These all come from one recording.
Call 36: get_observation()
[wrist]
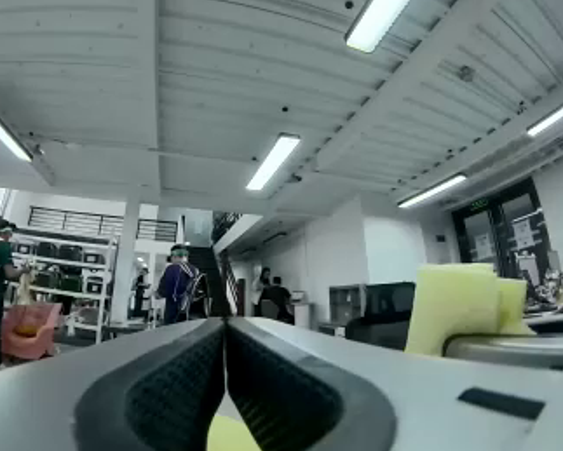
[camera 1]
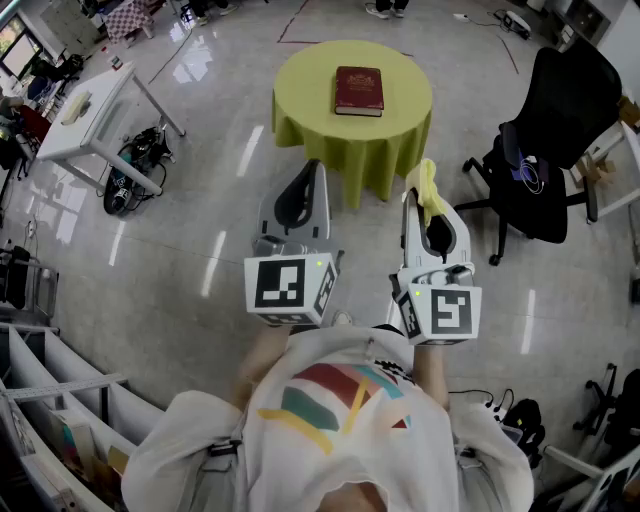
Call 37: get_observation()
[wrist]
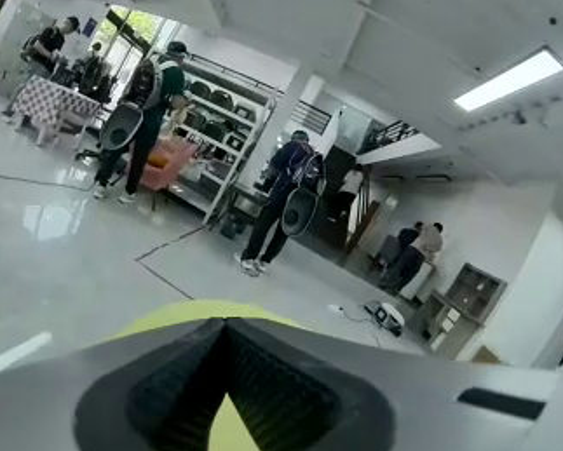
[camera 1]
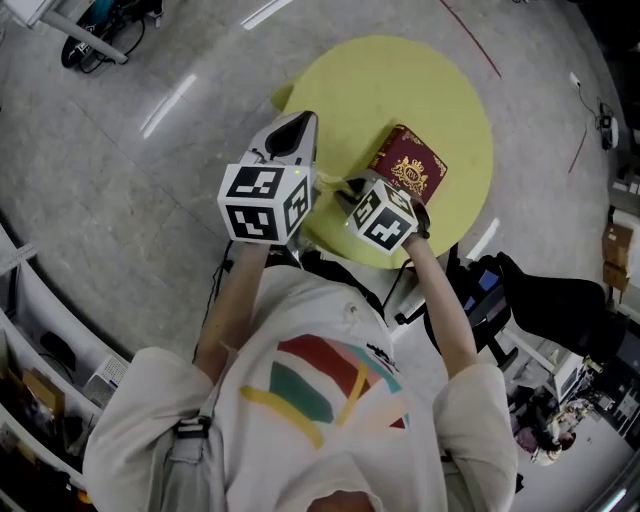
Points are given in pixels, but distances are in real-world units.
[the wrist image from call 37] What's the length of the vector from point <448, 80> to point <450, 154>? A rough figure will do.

1.7 meters

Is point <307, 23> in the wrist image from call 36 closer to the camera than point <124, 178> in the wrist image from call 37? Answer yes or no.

yes

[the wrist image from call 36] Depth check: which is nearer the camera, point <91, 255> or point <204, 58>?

point <204, 58>

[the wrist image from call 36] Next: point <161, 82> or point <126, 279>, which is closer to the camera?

point <161, 82>

